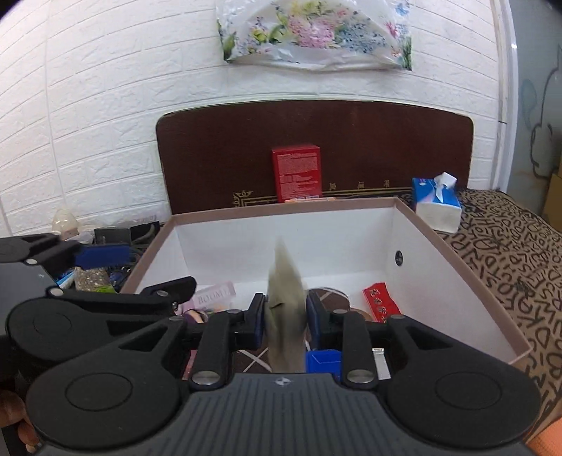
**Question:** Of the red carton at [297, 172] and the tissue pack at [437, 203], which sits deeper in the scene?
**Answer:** The red carton

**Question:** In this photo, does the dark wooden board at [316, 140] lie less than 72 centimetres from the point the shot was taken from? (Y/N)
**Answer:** Y

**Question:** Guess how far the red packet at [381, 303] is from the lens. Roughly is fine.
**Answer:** 28 centimetres

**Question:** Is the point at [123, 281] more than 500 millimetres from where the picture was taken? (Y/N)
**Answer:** N

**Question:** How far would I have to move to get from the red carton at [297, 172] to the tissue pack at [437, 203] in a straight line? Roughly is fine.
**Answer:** 28 centimetres

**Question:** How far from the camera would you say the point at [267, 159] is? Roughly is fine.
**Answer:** 53 centimetres

